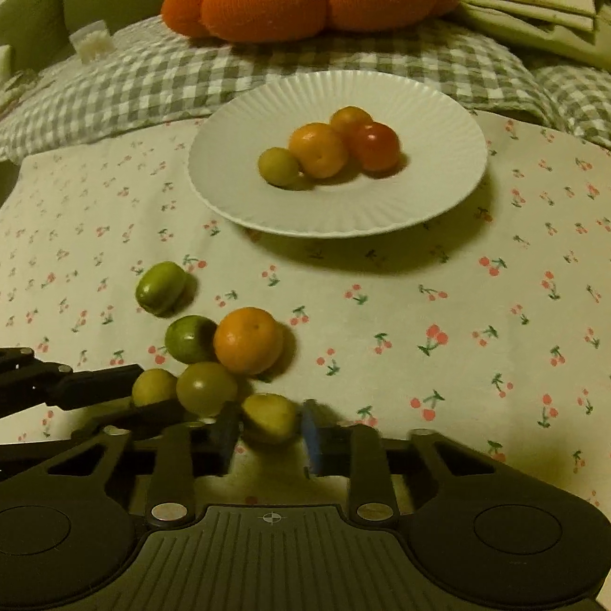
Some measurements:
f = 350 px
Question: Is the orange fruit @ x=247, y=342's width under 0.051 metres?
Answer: yes

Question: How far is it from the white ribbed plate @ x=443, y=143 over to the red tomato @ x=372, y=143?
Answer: approx. 0.056 metres

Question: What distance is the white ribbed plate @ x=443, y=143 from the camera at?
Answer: approx. 0.205 metres

